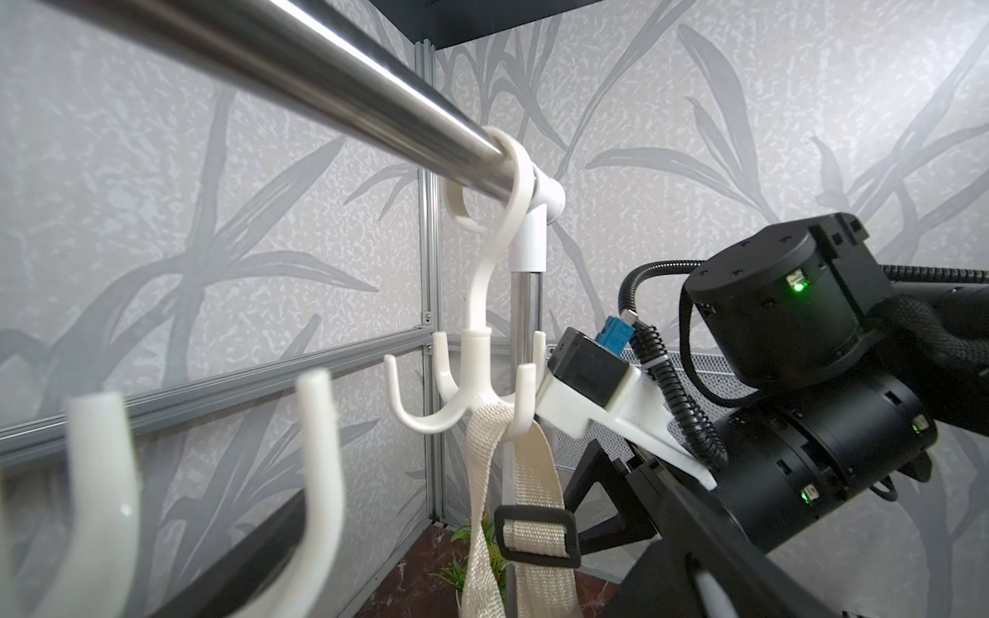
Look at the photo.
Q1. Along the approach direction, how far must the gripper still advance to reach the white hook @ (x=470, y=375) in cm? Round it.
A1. 7 centimetres.

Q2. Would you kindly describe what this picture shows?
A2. A white multi-pronged hook hangs from a metal rail with a cream strap looped over it, while a black robotic arm sits to the right in front of leaf-patterned walls.

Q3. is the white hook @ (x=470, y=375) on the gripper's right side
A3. No.

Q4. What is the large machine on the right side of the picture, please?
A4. A black robotic arm

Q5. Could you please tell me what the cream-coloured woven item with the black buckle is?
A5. It is a fabric strap.

